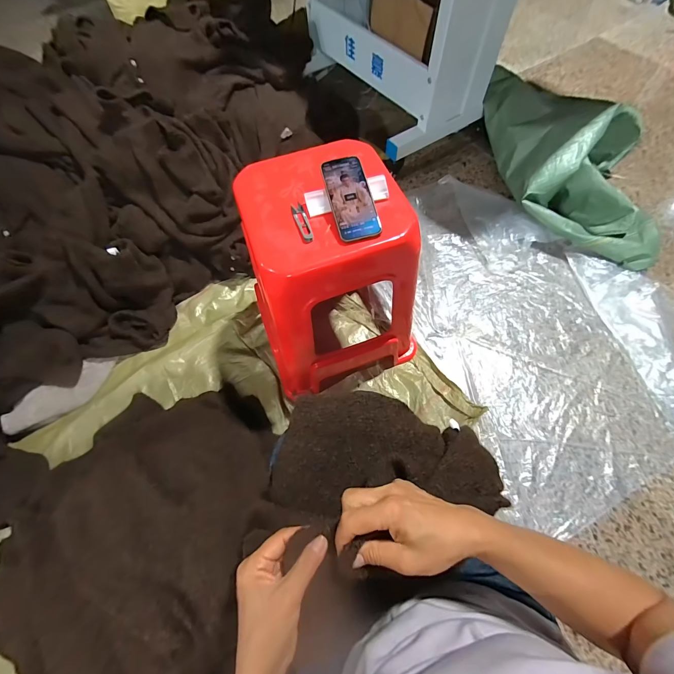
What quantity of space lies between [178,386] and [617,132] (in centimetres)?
178.0

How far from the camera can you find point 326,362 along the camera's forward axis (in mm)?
934

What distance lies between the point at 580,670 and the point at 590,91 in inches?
93.16

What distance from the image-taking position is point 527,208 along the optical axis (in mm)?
1101

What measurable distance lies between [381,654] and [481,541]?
0.178 meters

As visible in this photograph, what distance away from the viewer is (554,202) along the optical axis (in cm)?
119.3

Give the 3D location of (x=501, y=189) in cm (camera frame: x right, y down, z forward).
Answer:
(69.9, -62.5, 132.6)

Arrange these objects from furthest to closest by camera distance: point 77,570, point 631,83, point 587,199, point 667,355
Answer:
point 631,83 > point 587,199 > point 667,355 > point 77,570

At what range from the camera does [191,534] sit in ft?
2.143

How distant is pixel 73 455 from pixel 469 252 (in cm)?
141.2

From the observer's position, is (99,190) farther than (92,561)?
Yes

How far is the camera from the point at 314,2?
137.0cm

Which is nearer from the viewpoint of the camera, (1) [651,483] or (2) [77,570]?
(2) [77,570]

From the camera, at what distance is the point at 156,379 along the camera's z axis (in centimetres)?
99.1

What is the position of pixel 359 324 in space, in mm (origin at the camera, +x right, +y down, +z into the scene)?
(75, -40, 1028)

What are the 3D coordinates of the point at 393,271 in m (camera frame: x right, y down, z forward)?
(0.112, -0.130, 0.624)

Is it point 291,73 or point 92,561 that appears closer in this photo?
point 92,561

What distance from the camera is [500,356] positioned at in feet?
3.220

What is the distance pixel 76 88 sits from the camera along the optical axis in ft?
3.288

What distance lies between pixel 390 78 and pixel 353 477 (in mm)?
1466

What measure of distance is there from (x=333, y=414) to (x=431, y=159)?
1.358 metres

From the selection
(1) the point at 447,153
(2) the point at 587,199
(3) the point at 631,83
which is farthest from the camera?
(3) the point at 631,83

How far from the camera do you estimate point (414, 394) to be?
36.38 inches
